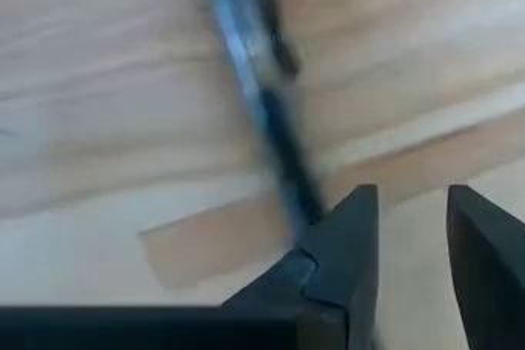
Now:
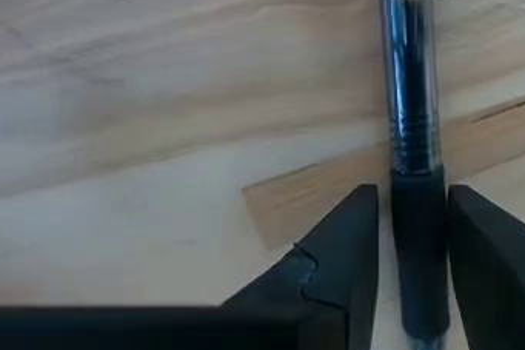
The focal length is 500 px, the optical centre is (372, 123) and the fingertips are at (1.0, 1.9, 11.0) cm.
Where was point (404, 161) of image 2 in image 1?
[291, 209]
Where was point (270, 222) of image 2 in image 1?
[167, 266]
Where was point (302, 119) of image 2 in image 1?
[194, 169]
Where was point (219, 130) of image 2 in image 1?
[116, 178]
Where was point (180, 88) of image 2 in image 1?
[77, 139]
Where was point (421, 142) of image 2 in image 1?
[303, 192]
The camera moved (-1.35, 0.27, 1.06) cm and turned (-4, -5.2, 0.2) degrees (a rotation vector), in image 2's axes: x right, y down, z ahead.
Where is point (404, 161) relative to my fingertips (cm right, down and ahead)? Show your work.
In image 1: (291, 209)
Lens distortion: small
Without the rotation = (291, 209) rotated by (4, 5.2, -0.2) degrees = (338, 173)
Shift in x = 338 − 404 = -66 px
Pixels from centre = 338 − 372 = -34 px
Depth = (focal length × move right − pixels from centre × move ahead) ÷ shift = (500 × (-1.35) − (-34) × 1.06) ÷ (-66) = (-675 − (-36.04)) ÷ (-66) = -638.96 ÷ (-66) = 9.7 cm
Right of the camera = (x − centre x) × depth ÷ focal length = (404 − 372) × 9.7 ÷ 500 = 0.6 cm
Down from the camera = (y − centre y) × depth ÷ focal length = (161 − 123) × 9.7 ÷ 500 = 0.7 cm
From the fingertips = (right, down, depth) − fingertips = (0.6, 0.7, 9.7) − (1.0, 1.9, 11.0) = (-0.4, -1.2, -1.3) cm
Between the fingers? maybe
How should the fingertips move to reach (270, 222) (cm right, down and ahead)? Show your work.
In image 1: (167, 266)
Lens distortion: small
Without the rotation = (167, 266) rotated by (4, 5.2, -0.2) degrees = (222, 226)
Shift in x = 222 − 270 = -48 px
Pixels from centre = 222 − 372 = -150 px
Depth = (focal length × move right − pixels from centre × move ahead) ÷ shift = (500 × (-1.35) − (-150) × 1.06) ÷ (-48) = (-675 − (-159)) ÷ (-48) = -516 ÷ (-48) = 10.8 cm
Right of the camera = (x − centre x) × depth ÷ focal length = (270 − 372) × 10.8 ÷ 500 = -2.2 cm
Down from the camera = (y − centre y) × depth ÷ focal length = (222 − 123) × 10.8 ÷ 500 = 2.1 cm
From the fingertips = (right, down, depth) − fingertips = (-2.2, 2.1, 10.8) − (1.0, 1.9, 11.0) = (-3.2, 0.2, -0.2) cm
Between the fingers? maybe
